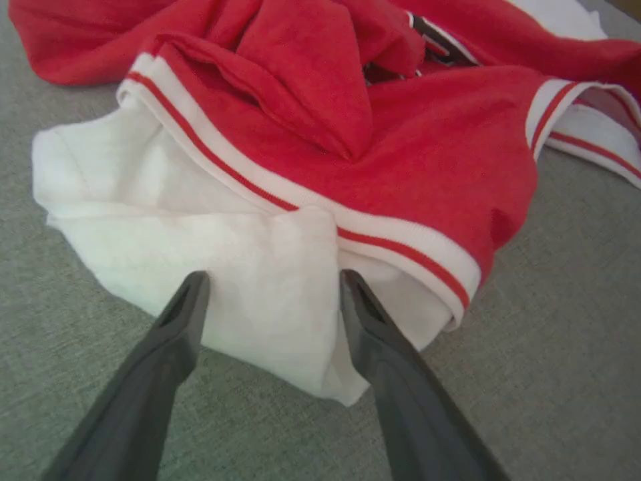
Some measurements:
I'm trying to tell which is farther from the camera, the point at (x=480, y=129) or the point at (x=365, y=316).
=> point at (x=480, y=129)
How far does the camera sit from the point at (x=405, y=361), in m? Leave out the unit.
=> 0.073
Let me know the depth of the point at (x=214, y=407). Report lengths in m. Leave out the unit.
=> 0.103
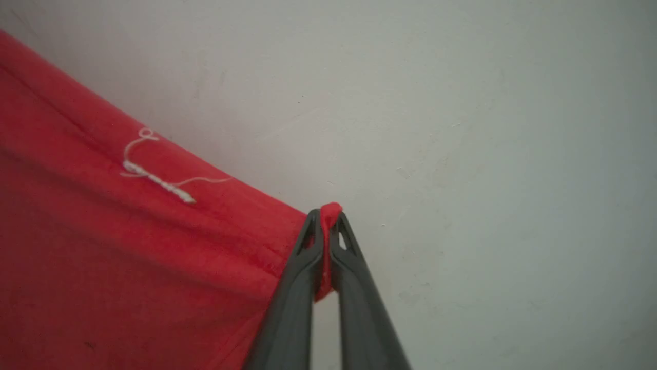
I'm trying to tell which is farther from the camera, the point at (x=551, y=190) or the point at (x=580, y=55).
=> point at (x=551, y=190)
How far does the camera sit from the point at (x=505, y=127), in m? Leave out the unit.
=> 0.217
Let me know the depth of the point at (x=517, y=108). Report lengths in m. Leave out the unit.
=> 0.212
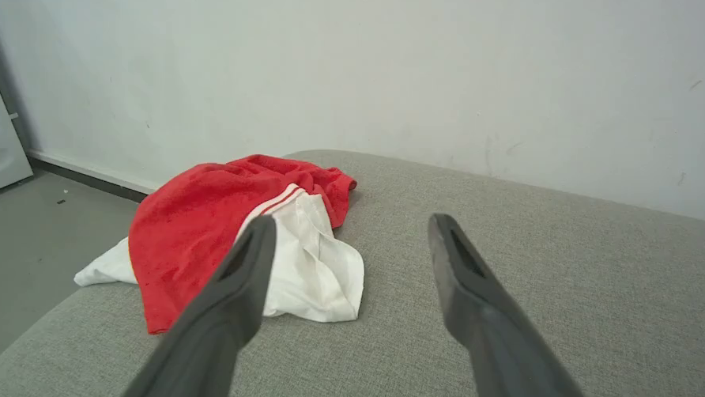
I'm trying to tell which is farther from the camera, the garment at (x=201, y=226) or the point at (x=317, y=2).
=> point at (x=317, y=2)
How far does the camera sit from the point at (x=637, y=340), in m? Leave out the unit.
=> 0.257
Let me know the depth of the point at (x=384, y=330). Report lengths in m. Leave out the unit.
=> 0.278
